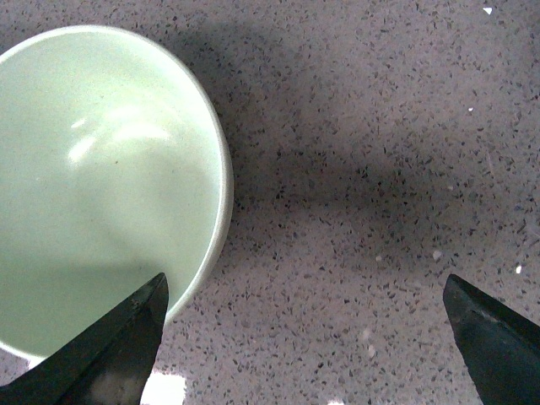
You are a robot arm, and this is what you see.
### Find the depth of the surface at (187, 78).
0.120 m

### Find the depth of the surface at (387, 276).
0.160 m

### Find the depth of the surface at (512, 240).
0.151 m

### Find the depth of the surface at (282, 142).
0.174 m

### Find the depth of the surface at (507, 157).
0.154 m

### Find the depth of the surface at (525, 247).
0.150 m

